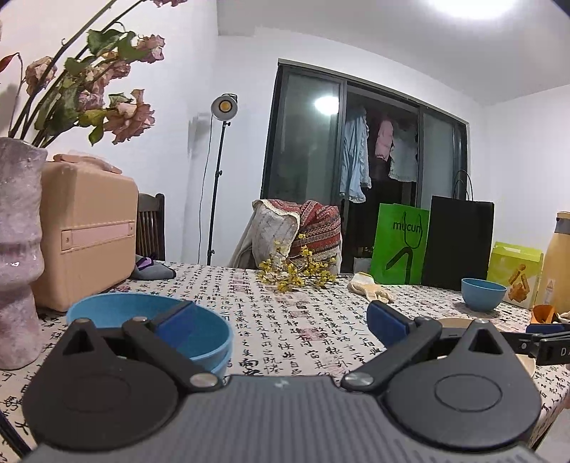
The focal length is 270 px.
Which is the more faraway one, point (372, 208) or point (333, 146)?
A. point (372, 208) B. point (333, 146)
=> A
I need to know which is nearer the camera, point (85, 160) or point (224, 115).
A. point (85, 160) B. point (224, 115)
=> A
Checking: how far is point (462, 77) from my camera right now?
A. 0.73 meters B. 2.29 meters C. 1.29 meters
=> B
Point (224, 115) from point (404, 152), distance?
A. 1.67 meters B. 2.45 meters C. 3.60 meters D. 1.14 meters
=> B
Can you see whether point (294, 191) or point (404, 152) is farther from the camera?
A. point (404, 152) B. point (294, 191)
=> A
